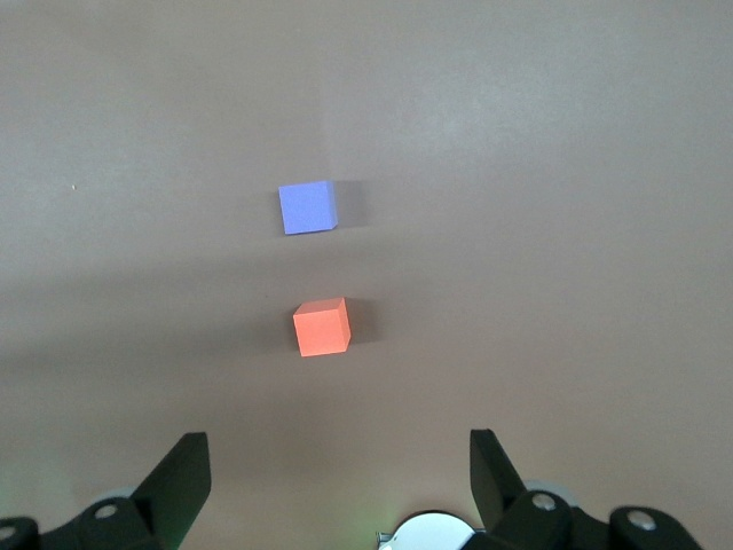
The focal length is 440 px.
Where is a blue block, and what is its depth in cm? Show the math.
Position in the image: (306, 203)
Edge pixels: (282, 210), (334, 204)
Size in pixels = sqrt((334 - 282)^2 + (210 - 204)^2) = 52 px
Real size: about 6.6 cm
Depth = focal length * real size / size in pixels = 440 * 6.6 / 52 = 55.8 cm
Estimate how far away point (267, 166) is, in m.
0.603
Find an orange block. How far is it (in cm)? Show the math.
Position in the image: (322, 320)
Edge pixels: (318, 300), (326, 353)
Size in pixels = sqrt((326 - 318)^2 + (353 - 300)^2) = 54 px
Real size: about 7.5 cm
Depth = focal length * real size / size in pixels = 440 * 7.5 / 54 = 61.1 cm
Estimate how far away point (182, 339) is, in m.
0.671
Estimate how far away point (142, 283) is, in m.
0.655
